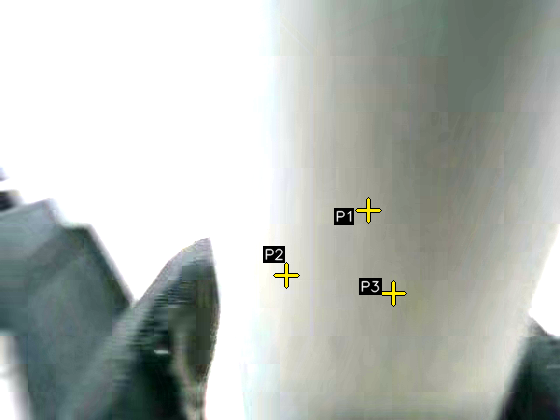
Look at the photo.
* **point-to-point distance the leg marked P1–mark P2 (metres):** 0.02
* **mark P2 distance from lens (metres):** 0.06
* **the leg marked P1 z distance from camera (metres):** 0.05
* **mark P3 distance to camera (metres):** 0.06
